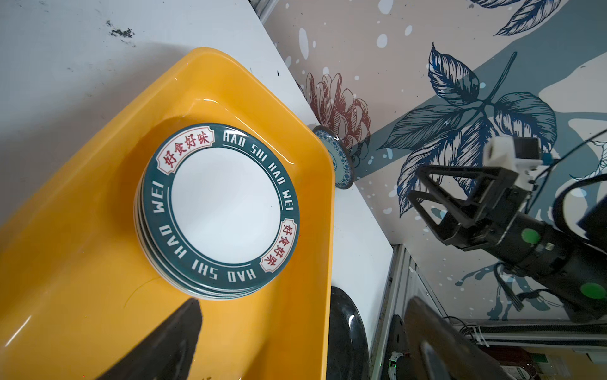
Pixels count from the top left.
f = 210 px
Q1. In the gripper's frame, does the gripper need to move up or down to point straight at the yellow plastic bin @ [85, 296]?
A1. Down.

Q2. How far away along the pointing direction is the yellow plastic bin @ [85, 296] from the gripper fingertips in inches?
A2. 1.9 in.

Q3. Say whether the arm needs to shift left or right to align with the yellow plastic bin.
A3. Left.

